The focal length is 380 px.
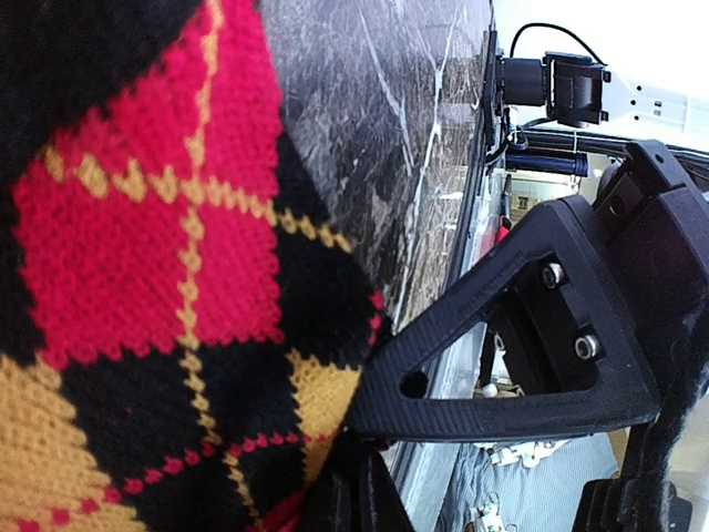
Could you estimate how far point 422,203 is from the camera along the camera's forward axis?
0.554 ft

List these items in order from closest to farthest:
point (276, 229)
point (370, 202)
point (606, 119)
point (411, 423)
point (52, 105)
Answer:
1. point (52, 105)
2. point (276, 229)
3. point (411, 423)
4. point (370, 202)
5. point (606, 119)

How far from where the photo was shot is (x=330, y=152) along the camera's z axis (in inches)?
3.46

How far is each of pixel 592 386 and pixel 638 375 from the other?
13mm

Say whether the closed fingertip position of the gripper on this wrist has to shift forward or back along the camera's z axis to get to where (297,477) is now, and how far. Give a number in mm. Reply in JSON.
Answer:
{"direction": "back", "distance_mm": 17}

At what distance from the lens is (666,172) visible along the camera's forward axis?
0.070 metres

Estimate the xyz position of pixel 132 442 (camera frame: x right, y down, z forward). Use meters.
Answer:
(-0.029, 0.023, 0.042)

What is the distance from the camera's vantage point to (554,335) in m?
0.093

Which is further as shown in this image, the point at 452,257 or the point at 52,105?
the point at 452,257

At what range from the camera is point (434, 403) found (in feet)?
0.283

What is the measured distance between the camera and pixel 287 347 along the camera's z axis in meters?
0.071

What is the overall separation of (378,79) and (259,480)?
0.112m

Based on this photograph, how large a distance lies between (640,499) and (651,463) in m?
0.012

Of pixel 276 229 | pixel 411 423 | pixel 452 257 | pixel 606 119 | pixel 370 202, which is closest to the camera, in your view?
pixel 276 229

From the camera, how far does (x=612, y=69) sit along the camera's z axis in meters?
0.308

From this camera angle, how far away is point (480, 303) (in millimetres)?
94

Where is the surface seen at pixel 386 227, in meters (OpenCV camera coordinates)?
(0.014, -0.014, 0.129)

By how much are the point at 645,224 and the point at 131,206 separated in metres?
0.105

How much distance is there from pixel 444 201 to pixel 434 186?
1.12 inches

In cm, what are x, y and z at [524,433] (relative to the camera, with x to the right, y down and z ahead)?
(4.2, 3.9, 7.7)

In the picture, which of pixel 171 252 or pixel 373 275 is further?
pixel 373 275

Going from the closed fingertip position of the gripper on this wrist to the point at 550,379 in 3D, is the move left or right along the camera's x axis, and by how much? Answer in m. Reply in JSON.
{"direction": "right", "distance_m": 0.060}

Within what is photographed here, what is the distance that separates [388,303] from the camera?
0.140 meters

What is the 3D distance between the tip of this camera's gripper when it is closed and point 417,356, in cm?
3.4

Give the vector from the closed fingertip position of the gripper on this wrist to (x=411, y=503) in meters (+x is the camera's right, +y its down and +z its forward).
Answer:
(0.049, 0.131, 0.163)

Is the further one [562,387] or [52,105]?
[562,387]

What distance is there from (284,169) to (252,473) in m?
0.055
